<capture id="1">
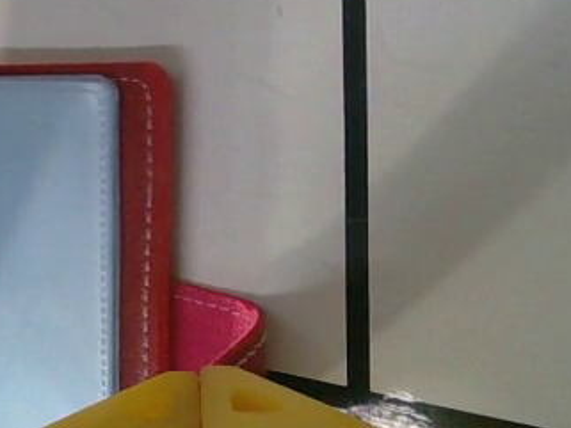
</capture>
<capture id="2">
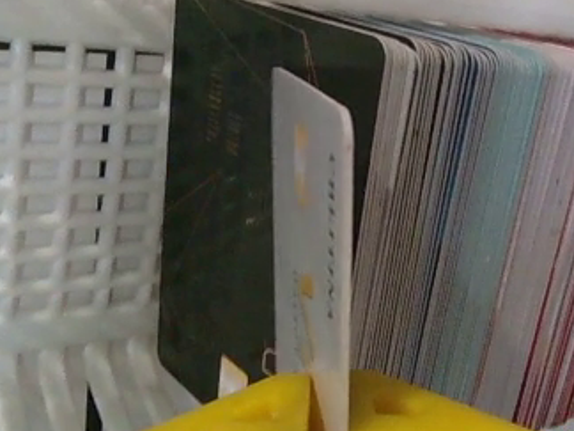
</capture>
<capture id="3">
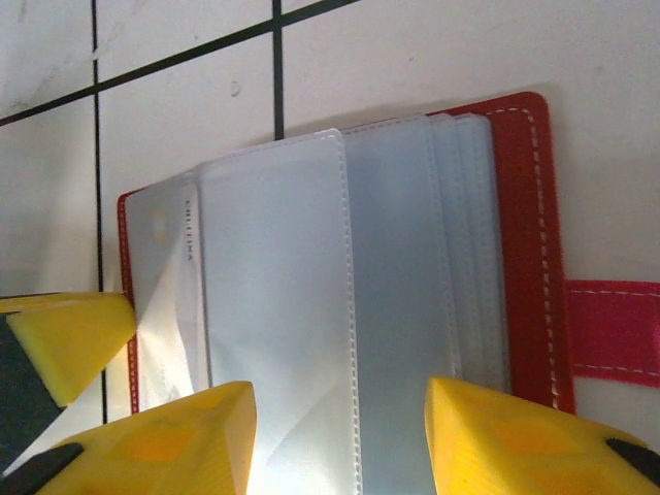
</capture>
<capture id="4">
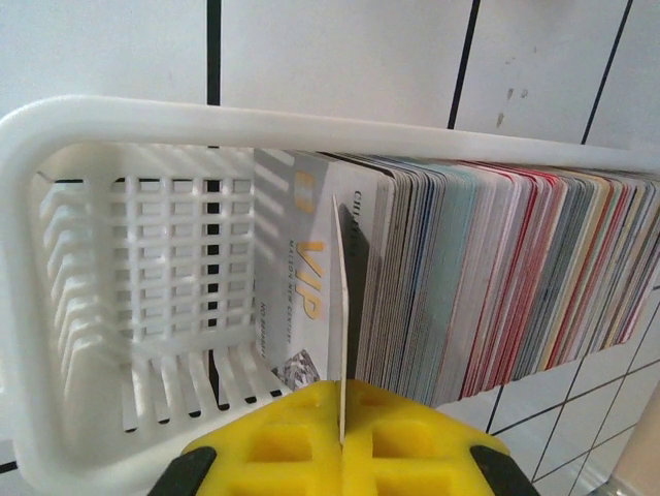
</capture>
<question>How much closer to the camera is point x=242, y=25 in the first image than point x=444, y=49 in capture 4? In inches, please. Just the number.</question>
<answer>1.4</answer>
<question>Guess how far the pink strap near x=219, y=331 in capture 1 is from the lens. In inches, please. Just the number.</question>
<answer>5.2</answer>
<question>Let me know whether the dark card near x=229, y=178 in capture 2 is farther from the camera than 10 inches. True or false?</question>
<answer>False</answer>
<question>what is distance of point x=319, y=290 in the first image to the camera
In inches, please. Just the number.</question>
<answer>4.8</answer>
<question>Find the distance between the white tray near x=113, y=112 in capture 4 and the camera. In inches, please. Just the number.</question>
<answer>3.1</answer>
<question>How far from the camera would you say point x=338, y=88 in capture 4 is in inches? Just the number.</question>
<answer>5.6</answer>
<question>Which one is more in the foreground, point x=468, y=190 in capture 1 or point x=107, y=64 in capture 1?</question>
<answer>point x=468, y=190 in capture 1</answer>
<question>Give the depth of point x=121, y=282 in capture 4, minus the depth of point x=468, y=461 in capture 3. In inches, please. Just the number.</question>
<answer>2.5</answer>
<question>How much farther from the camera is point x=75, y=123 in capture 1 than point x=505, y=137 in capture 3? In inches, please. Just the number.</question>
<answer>1.5</answer>
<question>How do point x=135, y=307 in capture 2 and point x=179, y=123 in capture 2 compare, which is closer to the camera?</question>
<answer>point x=179, y=123 in capture 2</answer>
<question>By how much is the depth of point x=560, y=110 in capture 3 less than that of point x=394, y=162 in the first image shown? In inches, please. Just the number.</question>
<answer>0.8</answer>
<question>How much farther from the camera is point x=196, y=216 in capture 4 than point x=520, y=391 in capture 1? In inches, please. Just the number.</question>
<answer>0.9</answer>
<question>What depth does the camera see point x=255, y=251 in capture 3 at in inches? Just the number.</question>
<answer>4.3</answer>
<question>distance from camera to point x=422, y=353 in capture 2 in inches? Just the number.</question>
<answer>4.9</answer>
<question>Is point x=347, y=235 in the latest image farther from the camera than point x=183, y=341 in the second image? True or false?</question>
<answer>False</answer>
